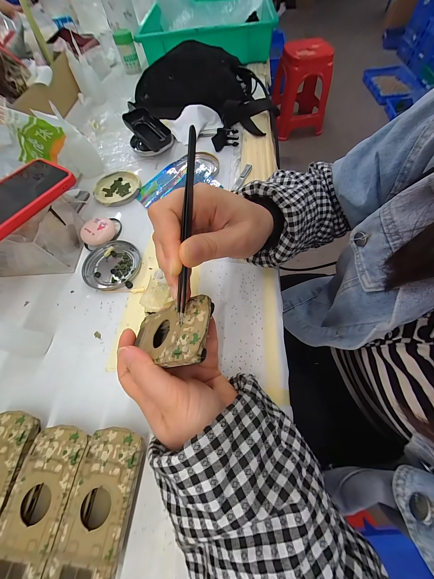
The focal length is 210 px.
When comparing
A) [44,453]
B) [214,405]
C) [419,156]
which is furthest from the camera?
[44,453]

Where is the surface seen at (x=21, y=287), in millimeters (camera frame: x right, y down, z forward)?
(-273, -5, 313)

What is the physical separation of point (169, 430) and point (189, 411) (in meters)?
0.020

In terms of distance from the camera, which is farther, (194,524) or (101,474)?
(101,474)

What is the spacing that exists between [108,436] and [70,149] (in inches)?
17.04

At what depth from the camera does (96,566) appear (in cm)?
17.3

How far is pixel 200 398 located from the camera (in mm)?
154

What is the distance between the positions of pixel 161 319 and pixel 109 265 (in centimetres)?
17.4

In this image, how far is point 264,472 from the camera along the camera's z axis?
0.449 feet

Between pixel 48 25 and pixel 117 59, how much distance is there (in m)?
0.179

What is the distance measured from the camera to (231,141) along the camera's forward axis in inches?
16.13

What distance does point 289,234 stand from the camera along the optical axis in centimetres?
21.7

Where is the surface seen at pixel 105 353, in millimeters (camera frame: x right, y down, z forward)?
(-131, 73, 263)

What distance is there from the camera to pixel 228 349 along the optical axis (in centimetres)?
25.1

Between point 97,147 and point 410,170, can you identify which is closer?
point 410,170

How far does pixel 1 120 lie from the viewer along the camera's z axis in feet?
0.958

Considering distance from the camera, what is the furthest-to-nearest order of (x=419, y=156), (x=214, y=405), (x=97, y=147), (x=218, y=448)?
(x=97, y=147) > (x=419, y=156) > (x=214, y=405) > (x=218, y=448)

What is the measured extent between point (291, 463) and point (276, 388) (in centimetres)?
8.9

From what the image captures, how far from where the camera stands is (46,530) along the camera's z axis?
18.5 cm

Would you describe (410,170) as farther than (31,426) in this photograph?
No

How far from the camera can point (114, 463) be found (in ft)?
0.651

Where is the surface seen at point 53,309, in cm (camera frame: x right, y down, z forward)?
(-21.6, 2.5, 29.5)

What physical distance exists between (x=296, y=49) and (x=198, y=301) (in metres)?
2.144
